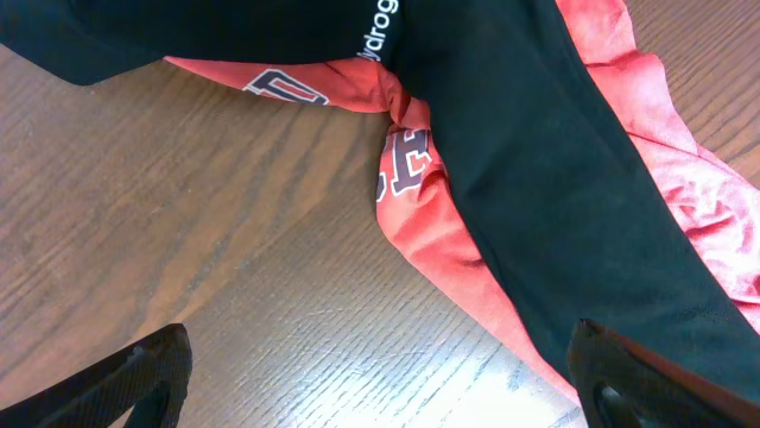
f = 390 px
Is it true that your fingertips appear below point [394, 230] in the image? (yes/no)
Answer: yes
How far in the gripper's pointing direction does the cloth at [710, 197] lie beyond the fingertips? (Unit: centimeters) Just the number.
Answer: 16.1
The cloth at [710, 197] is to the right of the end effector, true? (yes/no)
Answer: yes
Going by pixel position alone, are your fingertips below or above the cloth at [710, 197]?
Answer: below
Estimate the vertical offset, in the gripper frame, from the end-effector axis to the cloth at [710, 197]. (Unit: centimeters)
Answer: 2.4 down
